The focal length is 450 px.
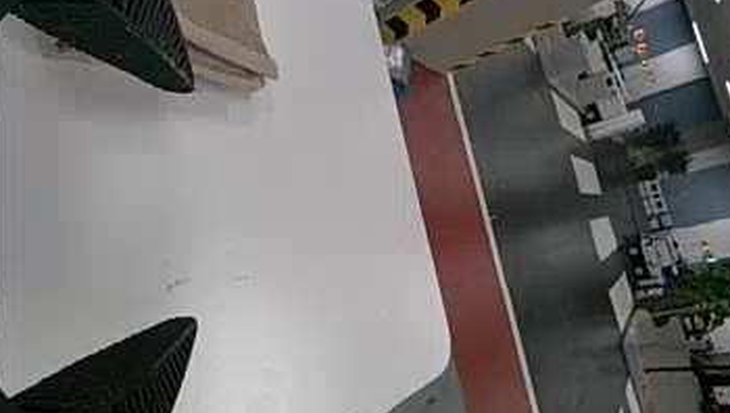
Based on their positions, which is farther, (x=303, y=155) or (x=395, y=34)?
(x=395, y=34)

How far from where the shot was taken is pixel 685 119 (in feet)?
37.403

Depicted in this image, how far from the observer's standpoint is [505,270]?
10.511 feet

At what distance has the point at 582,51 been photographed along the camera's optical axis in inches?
248.95

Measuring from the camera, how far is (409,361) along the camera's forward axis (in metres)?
0.440

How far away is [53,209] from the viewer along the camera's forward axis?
9.12 inches

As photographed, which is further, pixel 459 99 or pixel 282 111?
pixel 459 99

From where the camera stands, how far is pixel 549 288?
391.8 centimetres

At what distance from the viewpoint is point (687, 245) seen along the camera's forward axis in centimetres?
1181.7

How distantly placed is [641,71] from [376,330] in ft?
43.811

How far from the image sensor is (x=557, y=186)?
512.8 centimetres

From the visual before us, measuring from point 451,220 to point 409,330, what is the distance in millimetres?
2334

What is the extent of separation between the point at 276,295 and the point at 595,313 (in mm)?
5454

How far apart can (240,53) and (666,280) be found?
30.606 ft

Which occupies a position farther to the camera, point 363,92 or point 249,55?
point 363,92

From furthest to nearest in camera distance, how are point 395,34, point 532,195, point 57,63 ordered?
point 532,195 → point 395,34 → point 57,63

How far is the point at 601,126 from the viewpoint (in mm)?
8088

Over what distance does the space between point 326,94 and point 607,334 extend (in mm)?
5758

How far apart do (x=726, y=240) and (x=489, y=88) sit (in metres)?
11.133

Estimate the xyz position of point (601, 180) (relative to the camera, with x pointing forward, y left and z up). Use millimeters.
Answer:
(7984, -4237, 466)

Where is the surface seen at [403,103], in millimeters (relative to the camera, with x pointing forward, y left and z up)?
(2549, -218, 582)

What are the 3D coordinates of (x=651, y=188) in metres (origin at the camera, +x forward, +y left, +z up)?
(12.404, -8.011, 0.494)

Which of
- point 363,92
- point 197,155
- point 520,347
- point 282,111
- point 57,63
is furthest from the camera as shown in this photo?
point 520,347
